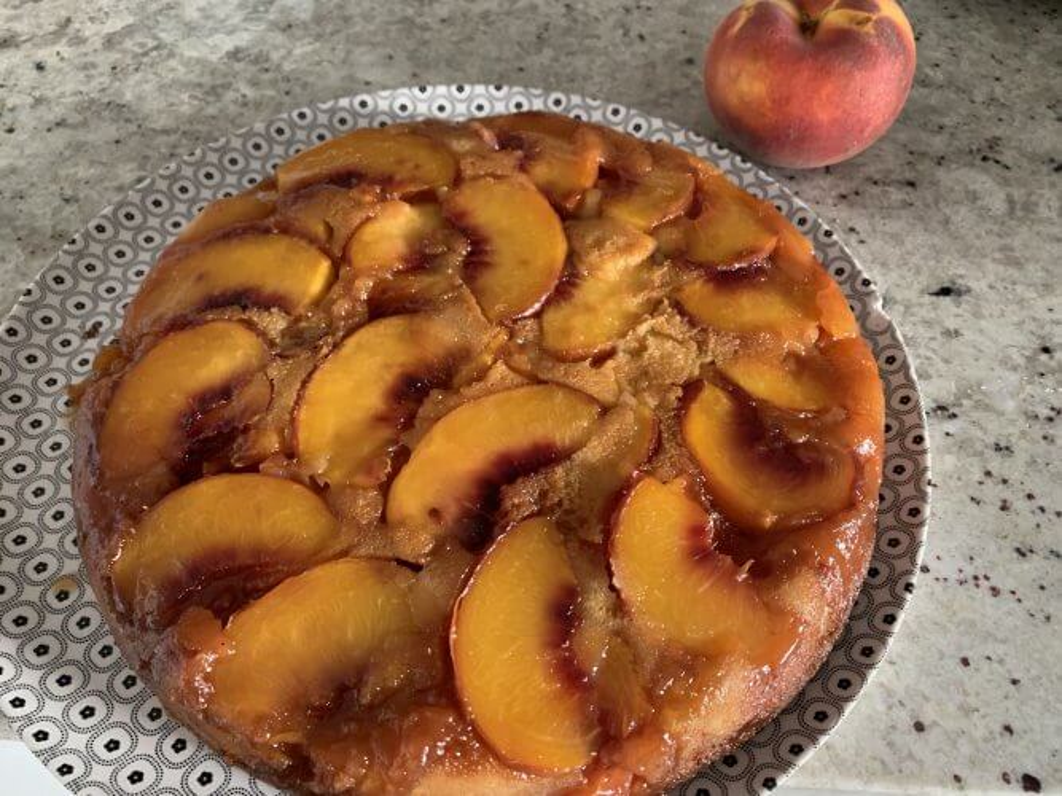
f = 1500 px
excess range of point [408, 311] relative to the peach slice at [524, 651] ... 0.069 meters.
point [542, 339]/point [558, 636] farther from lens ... Point [542, 339].
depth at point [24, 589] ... 0.439 meters.
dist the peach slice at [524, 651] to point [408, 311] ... 0.118 meters.
